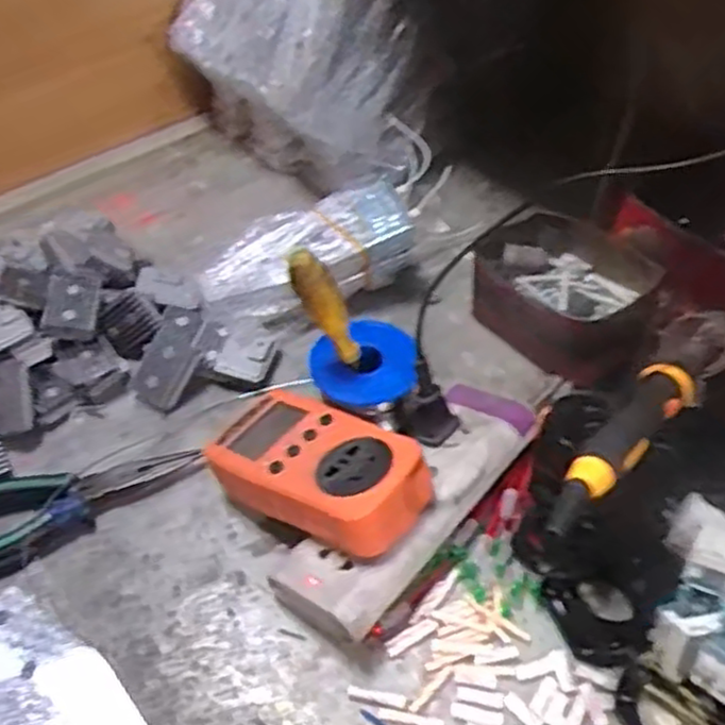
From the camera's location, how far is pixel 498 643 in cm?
39.1

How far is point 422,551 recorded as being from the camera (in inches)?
15.43

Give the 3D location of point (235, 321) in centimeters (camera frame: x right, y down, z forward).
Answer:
(-8.8, -2.8, 52.7)

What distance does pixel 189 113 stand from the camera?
747 millimetres

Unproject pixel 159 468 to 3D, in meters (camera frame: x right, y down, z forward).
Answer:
(-0.123, 0.064, 0.463)

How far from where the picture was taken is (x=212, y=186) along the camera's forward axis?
26.71 inches

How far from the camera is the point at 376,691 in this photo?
0.378 metres

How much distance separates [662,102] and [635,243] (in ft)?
0.302

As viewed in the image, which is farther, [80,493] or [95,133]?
[95,133]

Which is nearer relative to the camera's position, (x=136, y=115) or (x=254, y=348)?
(x=254, y=348)

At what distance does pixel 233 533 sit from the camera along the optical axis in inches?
17.39

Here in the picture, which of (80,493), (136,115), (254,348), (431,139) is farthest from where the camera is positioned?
(136,115)

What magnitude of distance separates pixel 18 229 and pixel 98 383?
7.80 inches

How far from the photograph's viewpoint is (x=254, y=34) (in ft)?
2.027

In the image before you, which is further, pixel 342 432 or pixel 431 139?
pixel 431 139

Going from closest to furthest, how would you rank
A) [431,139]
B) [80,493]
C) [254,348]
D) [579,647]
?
1. [579,647]
2. [80,493]
3. [254,348]
4. [431,139]

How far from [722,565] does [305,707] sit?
20.9 cm

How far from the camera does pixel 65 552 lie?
1.413 ft

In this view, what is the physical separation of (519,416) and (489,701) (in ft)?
0.518

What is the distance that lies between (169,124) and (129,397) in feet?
1.163

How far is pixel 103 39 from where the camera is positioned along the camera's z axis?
636mm

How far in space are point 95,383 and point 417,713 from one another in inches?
11.24

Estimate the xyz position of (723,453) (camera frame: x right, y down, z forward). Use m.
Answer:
(0.207, 0.052, 0.438)
